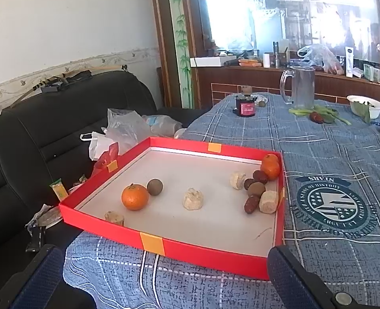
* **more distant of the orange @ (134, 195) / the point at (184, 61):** the point at (184, 61)
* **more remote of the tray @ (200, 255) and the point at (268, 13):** the point at (268, 13)
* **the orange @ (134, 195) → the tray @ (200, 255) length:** 0.119 metres
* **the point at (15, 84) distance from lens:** 1.010 metres
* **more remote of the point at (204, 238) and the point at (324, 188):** the point at (324, 188)
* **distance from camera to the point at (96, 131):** 1.191 metres
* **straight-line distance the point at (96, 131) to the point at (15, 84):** 0.528 metres
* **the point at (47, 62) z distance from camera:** 1.154 metres
